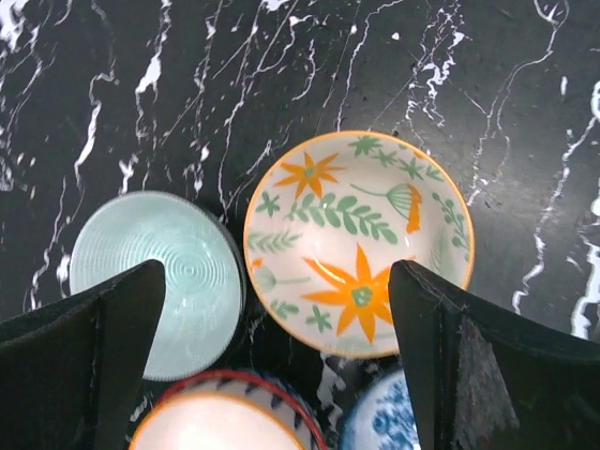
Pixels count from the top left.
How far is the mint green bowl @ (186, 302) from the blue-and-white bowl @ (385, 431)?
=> ~143mm
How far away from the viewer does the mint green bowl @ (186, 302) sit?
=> ~275mm
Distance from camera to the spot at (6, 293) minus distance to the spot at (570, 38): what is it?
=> ~99mm
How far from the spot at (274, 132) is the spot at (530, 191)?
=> ~164mm
